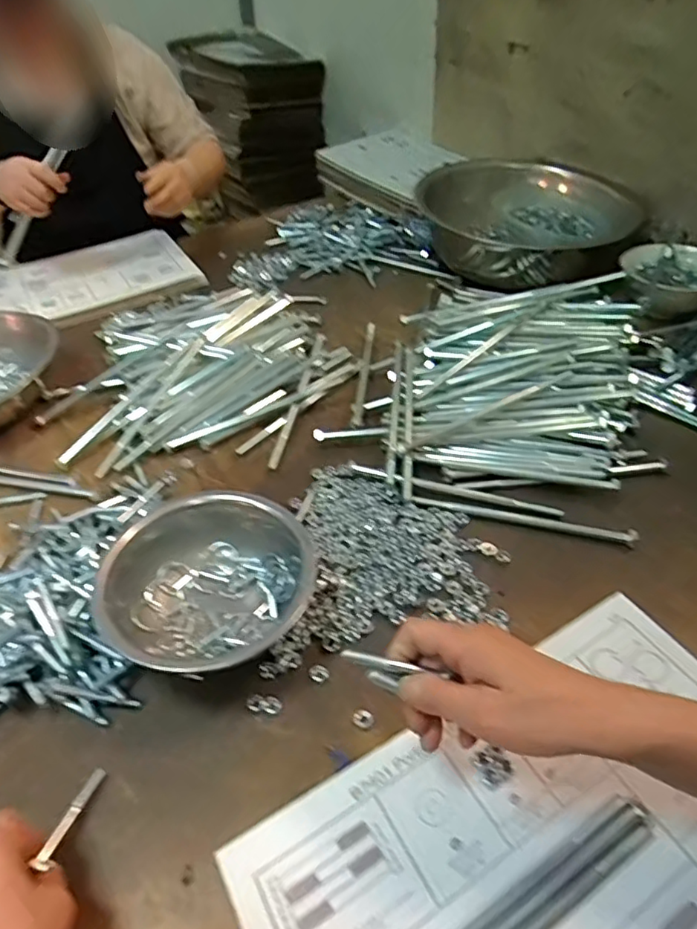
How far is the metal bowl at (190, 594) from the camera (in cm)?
50.0
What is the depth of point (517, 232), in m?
0.908
